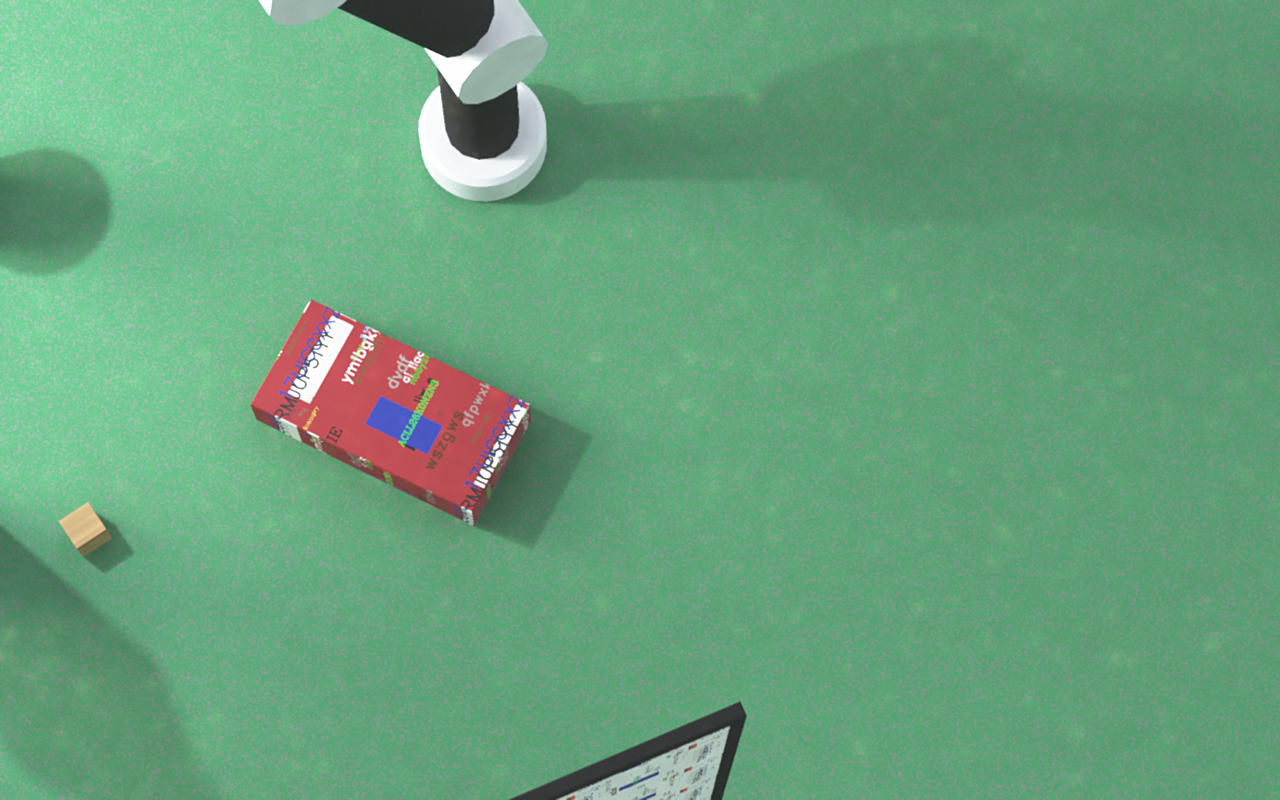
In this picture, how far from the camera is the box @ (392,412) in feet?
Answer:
~5.8 feet.
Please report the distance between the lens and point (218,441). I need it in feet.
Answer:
~5.9 feet.
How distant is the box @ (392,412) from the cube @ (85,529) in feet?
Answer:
~0.7 feet.
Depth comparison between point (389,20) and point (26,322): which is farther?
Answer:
Point (26,322).
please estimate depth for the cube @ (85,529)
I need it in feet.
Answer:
~5.7 feet.
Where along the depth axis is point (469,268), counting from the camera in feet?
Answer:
~6.0 feet.
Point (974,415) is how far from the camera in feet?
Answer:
~5.9 feet.
